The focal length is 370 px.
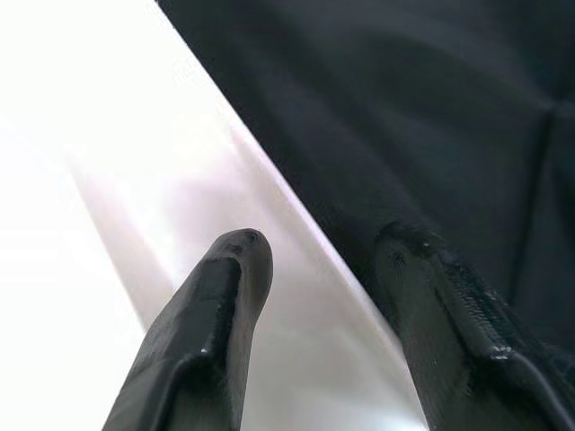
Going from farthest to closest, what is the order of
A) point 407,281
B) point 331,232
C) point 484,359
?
point 331,232 > point 407,281 > point 484,359

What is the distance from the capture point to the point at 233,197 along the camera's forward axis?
139 mm

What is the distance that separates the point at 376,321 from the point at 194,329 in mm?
65

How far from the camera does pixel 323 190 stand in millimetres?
119

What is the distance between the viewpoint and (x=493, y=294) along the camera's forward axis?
64 mm

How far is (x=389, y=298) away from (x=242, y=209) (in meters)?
0.07

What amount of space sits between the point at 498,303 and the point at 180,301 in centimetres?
5.6

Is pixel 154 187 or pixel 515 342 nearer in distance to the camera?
pixel 515 342

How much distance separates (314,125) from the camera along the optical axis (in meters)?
0.13

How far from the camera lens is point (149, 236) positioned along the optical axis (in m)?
0.14

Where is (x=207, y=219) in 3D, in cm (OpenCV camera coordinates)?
(-3.2, 0.2, 13.8)

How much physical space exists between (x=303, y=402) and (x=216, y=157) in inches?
3.66

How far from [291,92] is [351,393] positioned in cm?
10.2

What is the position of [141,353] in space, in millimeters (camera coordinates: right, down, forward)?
(-26, 24, 62)

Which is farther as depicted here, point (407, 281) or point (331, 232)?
point (331, 232)

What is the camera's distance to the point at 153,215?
14.2cm

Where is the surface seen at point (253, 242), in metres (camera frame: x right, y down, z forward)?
(-0.009, 0.007, 0.090)

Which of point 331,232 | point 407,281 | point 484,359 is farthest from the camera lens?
point 331,232

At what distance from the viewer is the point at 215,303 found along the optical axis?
2.49 inches

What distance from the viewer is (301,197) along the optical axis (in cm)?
12.1

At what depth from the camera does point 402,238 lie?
0.08m

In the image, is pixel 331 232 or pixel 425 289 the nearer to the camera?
pixel 425 289
